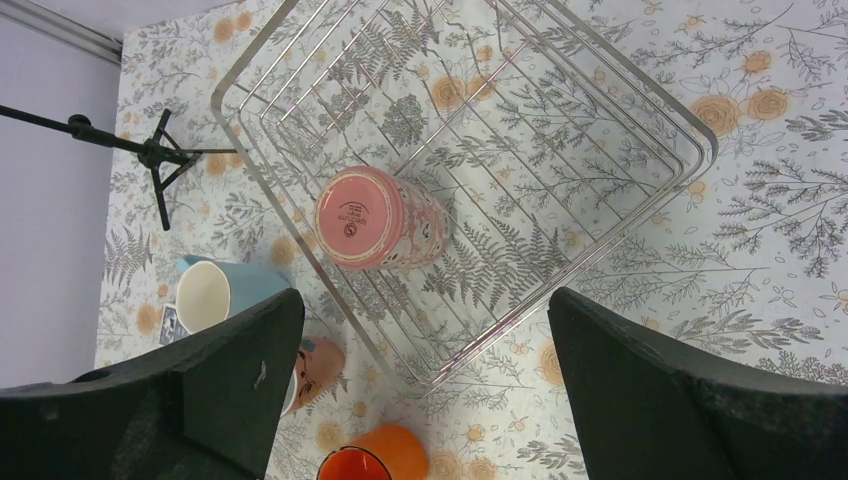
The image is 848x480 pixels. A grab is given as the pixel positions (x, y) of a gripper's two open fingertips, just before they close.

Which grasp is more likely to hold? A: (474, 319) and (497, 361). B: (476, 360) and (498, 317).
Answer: A

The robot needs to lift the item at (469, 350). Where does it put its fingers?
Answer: [[475, 312], [511, 356]]

